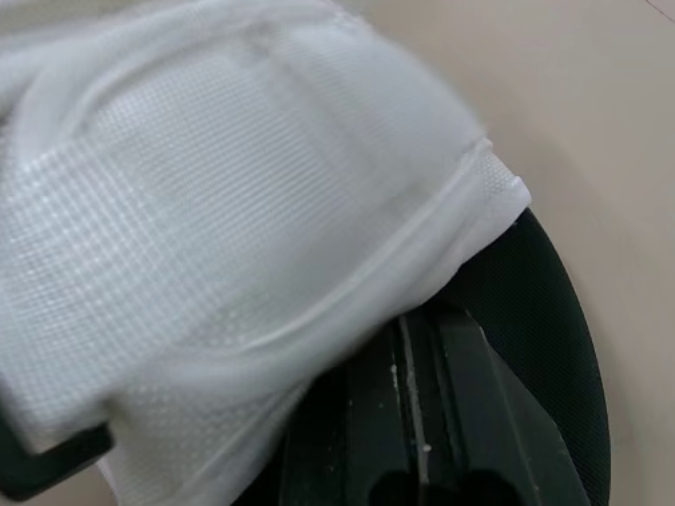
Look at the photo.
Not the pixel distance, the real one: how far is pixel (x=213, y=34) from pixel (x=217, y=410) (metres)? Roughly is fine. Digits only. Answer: 0.05
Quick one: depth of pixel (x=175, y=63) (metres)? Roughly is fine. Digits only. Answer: 0.07
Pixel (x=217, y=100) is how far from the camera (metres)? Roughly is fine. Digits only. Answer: 0.06
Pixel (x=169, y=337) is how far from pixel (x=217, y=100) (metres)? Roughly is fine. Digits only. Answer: 0.03
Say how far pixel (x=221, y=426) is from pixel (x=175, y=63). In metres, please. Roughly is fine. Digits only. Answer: 0.04
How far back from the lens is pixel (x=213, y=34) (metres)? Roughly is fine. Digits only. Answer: 0.07
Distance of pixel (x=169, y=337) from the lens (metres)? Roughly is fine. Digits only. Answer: 0.06
